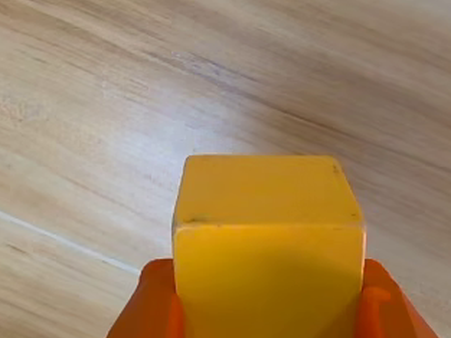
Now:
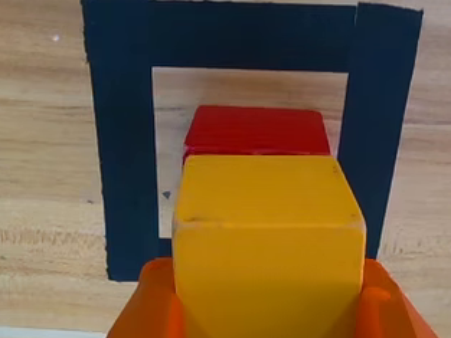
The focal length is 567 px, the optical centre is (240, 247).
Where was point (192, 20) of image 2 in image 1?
out of view
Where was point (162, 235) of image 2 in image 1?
out of view
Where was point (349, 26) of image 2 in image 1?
out of view
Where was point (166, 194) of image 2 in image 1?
out of view
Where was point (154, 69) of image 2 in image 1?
out of view
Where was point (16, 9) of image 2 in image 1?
out of view
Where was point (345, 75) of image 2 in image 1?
out of view
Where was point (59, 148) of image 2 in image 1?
out of view
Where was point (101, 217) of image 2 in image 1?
out of view
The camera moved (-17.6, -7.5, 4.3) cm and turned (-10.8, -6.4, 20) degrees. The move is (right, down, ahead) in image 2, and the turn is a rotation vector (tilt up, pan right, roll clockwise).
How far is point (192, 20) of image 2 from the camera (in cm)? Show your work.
In image 1: out of view, so can't triangulate
Depth ≈ 17.1 cm
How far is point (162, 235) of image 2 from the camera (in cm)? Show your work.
In image 1: out of view, so can't triangulate
Depth ≈ 21.0 cm
